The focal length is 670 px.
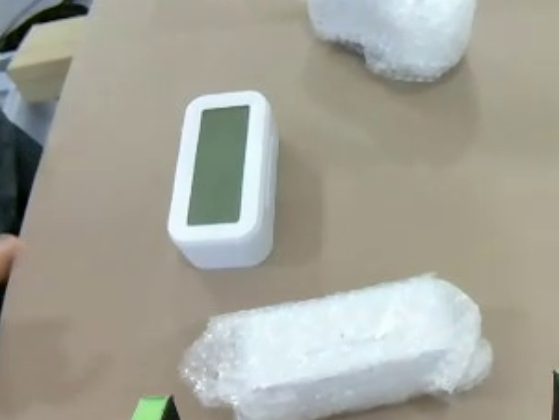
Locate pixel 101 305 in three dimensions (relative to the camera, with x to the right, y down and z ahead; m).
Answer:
(-0.143, 0.075, 0.522)

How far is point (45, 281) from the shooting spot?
544 mm

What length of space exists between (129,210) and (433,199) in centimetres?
25.2

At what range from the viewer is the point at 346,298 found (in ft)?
1.321

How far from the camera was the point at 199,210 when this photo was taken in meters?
0.492

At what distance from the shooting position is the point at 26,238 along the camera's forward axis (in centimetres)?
57.0

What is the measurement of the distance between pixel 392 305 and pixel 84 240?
0.286 meters

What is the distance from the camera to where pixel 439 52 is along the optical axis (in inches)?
20.93

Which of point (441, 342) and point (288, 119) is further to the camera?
point (288, 119)

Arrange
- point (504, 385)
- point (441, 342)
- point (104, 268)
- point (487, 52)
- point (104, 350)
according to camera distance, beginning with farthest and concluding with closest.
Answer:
point (487, 52)
point (104, 268)
point (104, 350)
point (504, 385)
point (441, 342)

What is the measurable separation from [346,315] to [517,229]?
6.77 inches

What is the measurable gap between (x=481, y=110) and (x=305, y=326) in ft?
0.866

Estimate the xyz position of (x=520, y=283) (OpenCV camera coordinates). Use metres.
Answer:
(0.173, 0.053, 0.463)

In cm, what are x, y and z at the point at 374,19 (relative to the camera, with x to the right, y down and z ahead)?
(7.7, -15.9, 54.5)

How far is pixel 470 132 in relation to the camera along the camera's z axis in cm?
53.7

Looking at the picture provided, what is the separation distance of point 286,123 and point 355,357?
0.845 ft

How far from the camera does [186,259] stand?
52.9cm

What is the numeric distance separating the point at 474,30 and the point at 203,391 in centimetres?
41.1

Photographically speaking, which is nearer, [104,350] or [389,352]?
[389,352]

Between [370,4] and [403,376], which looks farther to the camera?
[370,4]

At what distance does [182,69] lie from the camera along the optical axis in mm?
637

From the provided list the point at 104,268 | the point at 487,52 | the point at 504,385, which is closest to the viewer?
the point at 504,385

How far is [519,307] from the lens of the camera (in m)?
0.454
